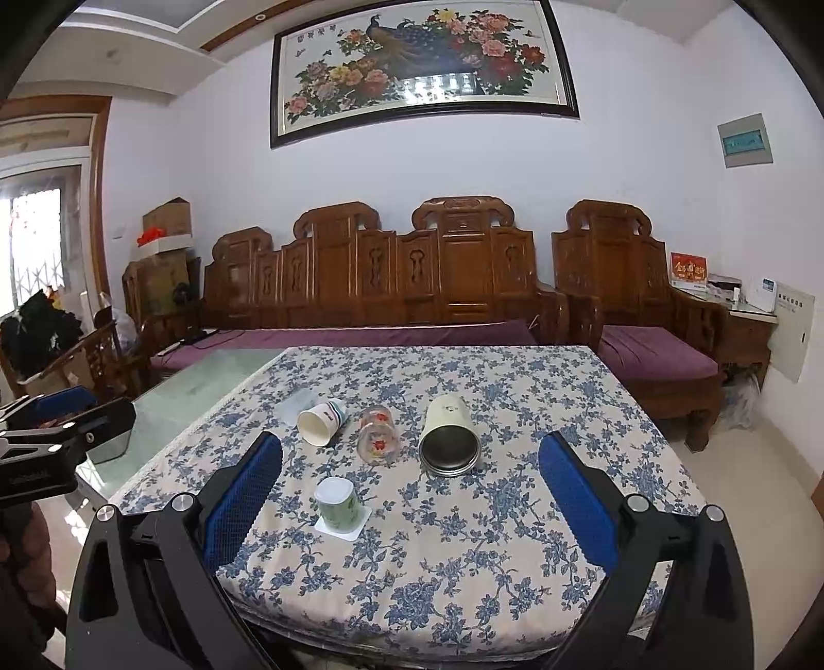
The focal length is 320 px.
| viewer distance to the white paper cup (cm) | 52.2 |
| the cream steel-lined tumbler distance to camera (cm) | 47.3 |
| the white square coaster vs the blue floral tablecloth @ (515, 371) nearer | white square coaster |
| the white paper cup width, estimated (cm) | 6.5 |
